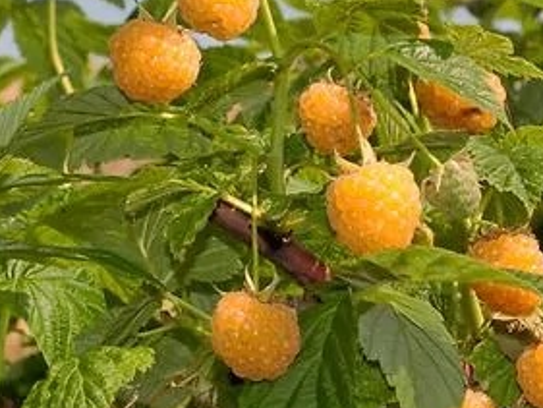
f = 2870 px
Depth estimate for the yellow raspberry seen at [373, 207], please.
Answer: 23.8 inches
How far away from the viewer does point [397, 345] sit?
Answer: 24.6 inches
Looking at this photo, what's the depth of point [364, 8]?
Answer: 24.6 inches
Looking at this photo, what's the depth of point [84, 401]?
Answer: 25.4 inches
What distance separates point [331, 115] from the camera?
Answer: 24.9 inches
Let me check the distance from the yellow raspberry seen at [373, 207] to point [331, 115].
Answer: 1.4 inches
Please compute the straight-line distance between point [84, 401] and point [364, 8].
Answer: 4.3 inches
